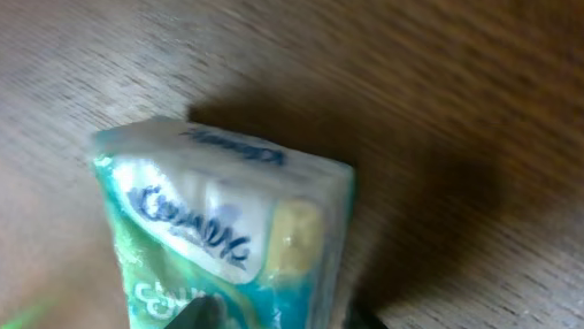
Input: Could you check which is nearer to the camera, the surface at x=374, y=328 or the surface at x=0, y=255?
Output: the surface at x=374, y=328
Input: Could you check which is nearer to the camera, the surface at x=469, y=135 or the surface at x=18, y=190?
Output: the surface at x=469, y=135
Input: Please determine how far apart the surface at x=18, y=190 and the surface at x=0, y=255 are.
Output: ~67 millimetres
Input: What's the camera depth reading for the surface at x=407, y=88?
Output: ~73 millimetres
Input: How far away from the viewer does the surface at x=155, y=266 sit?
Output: ~79 millimetres
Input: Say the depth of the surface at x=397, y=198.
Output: ~81 millimetres
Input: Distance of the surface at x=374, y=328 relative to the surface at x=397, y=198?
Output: ~27 millimetres
